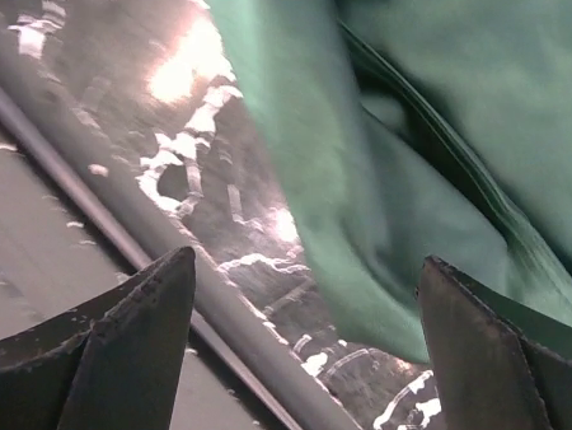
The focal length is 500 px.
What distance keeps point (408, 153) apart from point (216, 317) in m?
0.12

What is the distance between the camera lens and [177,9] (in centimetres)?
19.6

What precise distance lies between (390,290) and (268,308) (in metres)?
0.08

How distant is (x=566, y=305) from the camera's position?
0.583ft

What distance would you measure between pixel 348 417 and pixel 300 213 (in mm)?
120

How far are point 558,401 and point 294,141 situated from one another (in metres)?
0.12

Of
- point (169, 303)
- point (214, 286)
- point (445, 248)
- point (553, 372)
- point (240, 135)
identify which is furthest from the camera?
point (214, 286)

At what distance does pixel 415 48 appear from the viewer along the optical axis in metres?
0.17

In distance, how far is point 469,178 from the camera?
18.2 cm

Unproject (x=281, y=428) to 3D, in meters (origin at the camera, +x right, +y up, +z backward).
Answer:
(-0.002, -0.108, -0.255)

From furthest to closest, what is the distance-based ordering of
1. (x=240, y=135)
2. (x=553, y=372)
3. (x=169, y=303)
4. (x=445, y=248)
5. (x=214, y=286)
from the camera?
(x=214, y=286) > (x=240, y=135) > (x=445, y=248) > (x=169, y=303) > (x=553, y=372)

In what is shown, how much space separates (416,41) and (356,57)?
0.073ft

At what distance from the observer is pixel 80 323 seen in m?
0.09

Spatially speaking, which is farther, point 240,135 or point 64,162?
point 64,162

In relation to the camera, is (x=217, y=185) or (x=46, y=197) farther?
(x=46, y=197)

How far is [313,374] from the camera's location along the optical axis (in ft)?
0.78

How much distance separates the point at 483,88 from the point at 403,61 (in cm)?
3.0

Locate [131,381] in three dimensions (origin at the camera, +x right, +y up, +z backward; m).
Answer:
(-0.031, -0.033, -0.101)

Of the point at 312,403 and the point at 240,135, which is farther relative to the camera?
the point at 312,403

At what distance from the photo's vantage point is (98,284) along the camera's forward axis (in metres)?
0.25

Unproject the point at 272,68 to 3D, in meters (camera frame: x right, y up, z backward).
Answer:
(-0.004, 0.048, -0.162)

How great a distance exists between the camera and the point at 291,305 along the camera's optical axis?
22.7cm

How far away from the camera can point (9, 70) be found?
230 millimetres
